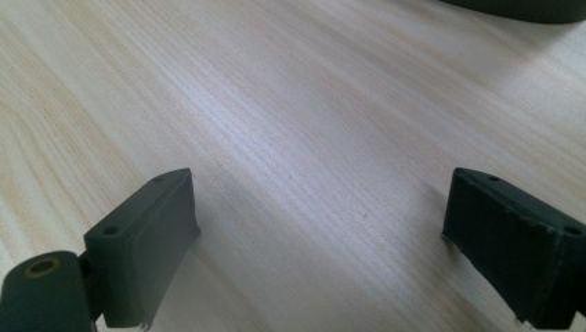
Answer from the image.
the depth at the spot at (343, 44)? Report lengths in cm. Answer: 12.8
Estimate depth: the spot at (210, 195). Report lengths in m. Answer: 0.106
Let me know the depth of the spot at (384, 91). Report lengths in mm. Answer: 119
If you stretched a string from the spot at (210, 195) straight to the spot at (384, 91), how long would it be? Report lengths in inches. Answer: 3.1
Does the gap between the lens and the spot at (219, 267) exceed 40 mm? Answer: Yes.
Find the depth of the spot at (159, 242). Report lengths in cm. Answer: 6.9
